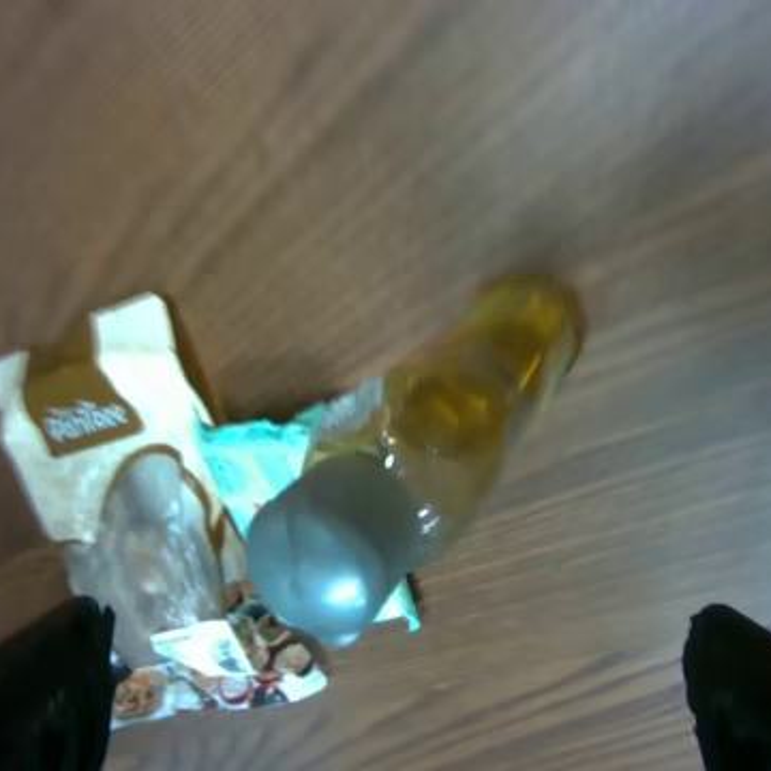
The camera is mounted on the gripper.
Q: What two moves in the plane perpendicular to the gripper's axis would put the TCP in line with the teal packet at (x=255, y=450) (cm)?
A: 7.1 cm to the left, 8.0 cm down.
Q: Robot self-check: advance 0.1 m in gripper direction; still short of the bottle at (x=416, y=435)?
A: No.
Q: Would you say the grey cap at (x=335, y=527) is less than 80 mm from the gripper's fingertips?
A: Yes.
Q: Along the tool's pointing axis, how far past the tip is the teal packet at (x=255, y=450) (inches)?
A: 7.4 in.
